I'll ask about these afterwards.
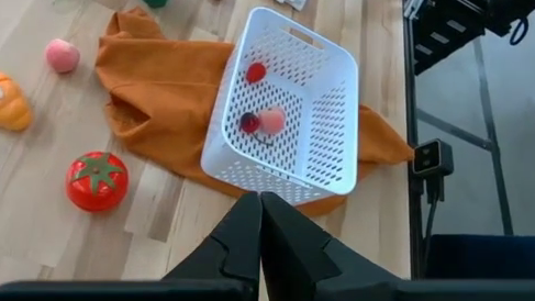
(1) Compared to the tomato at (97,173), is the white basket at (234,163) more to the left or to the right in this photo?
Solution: right
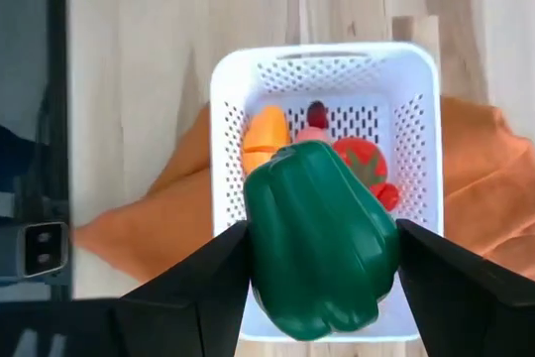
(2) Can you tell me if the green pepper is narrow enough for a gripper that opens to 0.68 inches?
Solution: No
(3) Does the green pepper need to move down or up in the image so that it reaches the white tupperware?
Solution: up
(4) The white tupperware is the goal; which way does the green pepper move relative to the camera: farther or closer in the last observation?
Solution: farther
